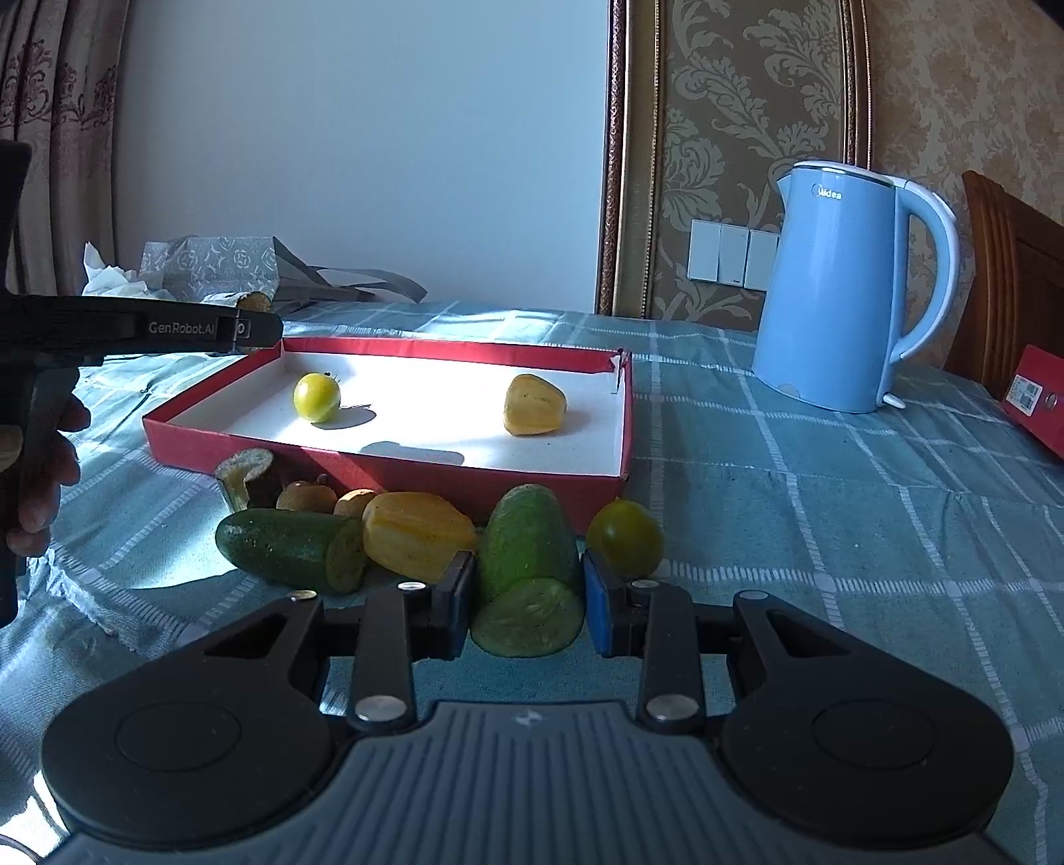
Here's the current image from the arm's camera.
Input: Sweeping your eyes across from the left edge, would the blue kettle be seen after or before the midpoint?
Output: after
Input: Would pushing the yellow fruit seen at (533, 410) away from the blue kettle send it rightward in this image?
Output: no
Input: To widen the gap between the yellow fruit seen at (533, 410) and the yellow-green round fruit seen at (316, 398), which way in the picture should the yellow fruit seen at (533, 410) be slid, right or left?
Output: right
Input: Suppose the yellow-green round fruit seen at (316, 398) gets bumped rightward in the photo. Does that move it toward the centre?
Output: yes
